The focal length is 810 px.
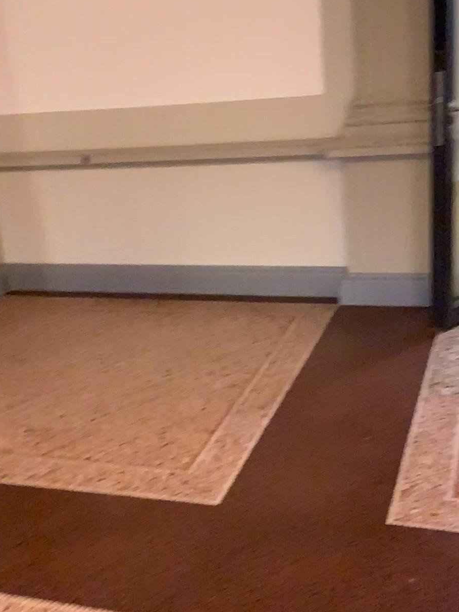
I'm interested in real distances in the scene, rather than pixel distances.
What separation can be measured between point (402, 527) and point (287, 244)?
2.33 metres

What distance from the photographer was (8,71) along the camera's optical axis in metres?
4.79

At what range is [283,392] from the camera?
138 inches

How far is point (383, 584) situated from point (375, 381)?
1356 millimetres

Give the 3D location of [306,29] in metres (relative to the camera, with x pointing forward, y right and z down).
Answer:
(4.20, 0.40, -1.42)

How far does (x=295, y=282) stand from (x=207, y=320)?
0.56 meters

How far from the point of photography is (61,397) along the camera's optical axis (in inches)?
144

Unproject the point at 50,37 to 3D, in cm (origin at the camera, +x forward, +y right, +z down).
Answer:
(465, -102, -154)

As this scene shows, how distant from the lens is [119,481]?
2.93m

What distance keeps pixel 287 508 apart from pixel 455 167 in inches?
84.7

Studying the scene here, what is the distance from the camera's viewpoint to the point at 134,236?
16.1 ft

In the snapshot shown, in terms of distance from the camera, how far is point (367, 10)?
401cm

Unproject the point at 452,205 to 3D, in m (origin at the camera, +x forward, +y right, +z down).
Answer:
(4.04, 1.10, -0.49)

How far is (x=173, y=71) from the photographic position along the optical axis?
4505mm

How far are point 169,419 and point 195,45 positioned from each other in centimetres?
215

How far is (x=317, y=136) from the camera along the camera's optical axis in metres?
4.33

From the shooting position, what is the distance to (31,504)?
2.82m
